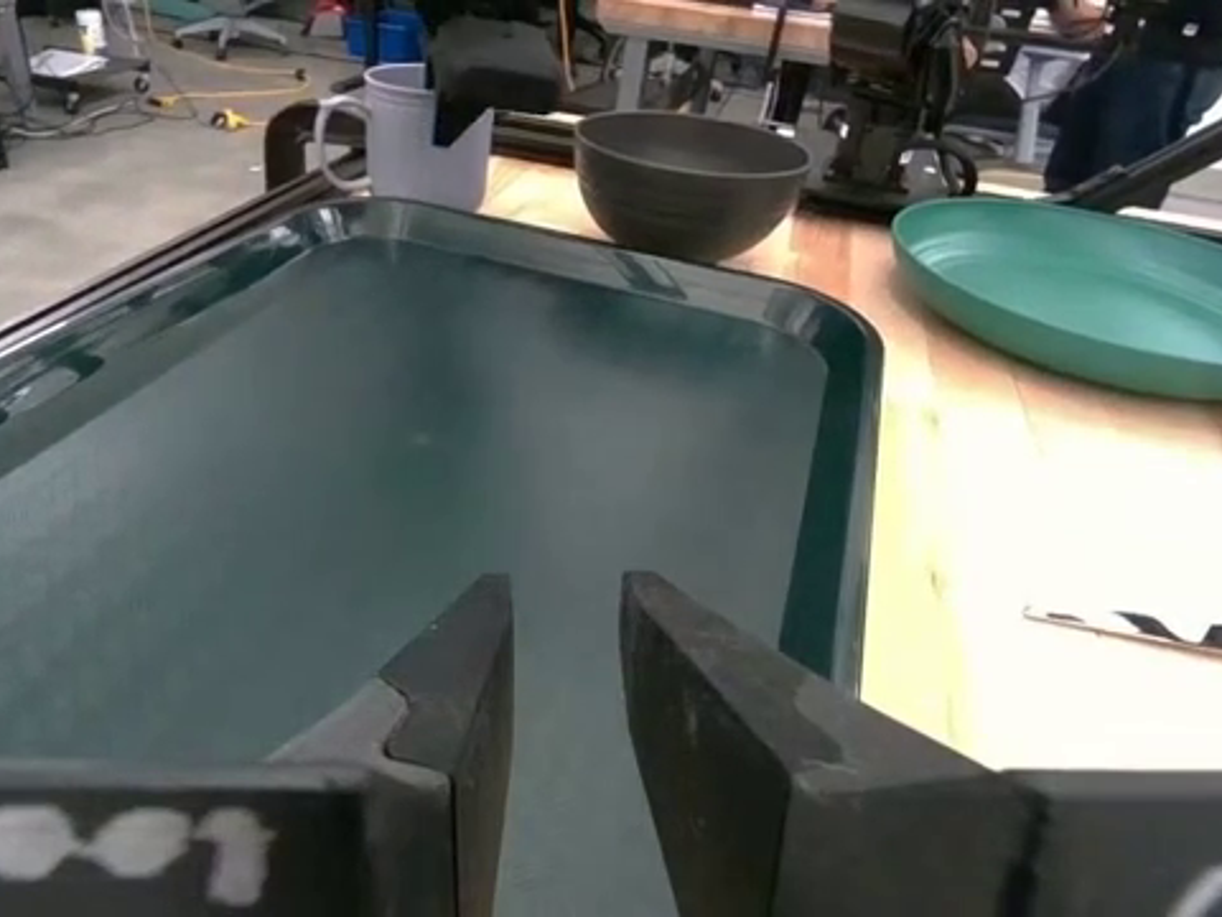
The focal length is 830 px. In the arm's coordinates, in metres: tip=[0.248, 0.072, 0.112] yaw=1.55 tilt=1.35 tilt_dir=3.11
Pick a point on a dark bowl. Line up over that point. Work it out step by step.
Dark bowl: pixel (688, 179)
Where the gripper would land: below the image
Gap right in the image ≈ 0.100 m
Gap up in the image ≈ 0.417 m
Image right, in the arm's axes = (cos(yaw), sin(yaw)) = (cos(1.55), sin(1.55)) = (0.021, 1.000)
Image up, in the arm's axes = (-sin(yaw), cos(yaw)) = (-1.000, 0.021)
Move = gap right * image right + gap up * image up = 0.100 * (0.021, 1.000) + 0.417 * (-1.000, 0.021) = (-0.415, 0.109) m
Target = tip + move = (0.248, 0.072) + (-0.415, 0.109) = (-0.167, 0.181) m
Distance to move = sqrt((-0.415)^2 + 0.109^2) = 0.429 m
Lined up to begin with (within 0.02 m)? 0.429 >= 0.02, so no
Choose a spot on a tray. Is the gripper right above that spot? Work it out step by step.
Tray: pixel (95, 556)
Where the gripper would land: below the image
Gap right in the image ≈ -0.141 m
Gap up in the image ≈ 0.136 m
Image right, in the arm's axes = (cos(yaw), sin(yaw)) = (cos(1.55), sin(1.55)) = (0.021, 1.000)
Image up, in the arm's axes = (-sin(yaw), cos(yaw)) = (-1.000, 0.021)
Move = gap right * image right + gap up * image up = -0.141 * (0.021, 1.000) + 0.136 * (-1.000, 0.021) = (-0.139, -0.138) m
Target = tip + move = (0.248, 0.072) + (-0.139, -0.138) = (0.109, -0.066) m
Distance to move = sqrt((-0.139)^2 + (-0.138)^2) = 0.196 m
Lined up (within 0.02 m)? 0.196 >= 0.02, so no
